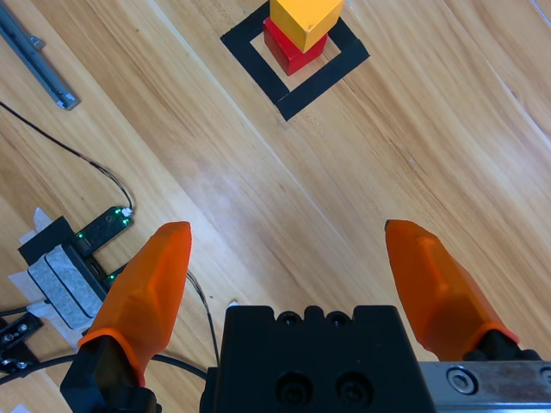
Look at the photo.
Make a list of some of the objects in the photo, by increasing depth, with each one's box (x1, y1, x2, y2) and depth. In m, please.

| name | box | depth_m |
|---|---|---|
| red block | [263, 17, 327, 76] | 0.285 |
| black circuit board | [73, 206, 132, 258] | 0.316 |

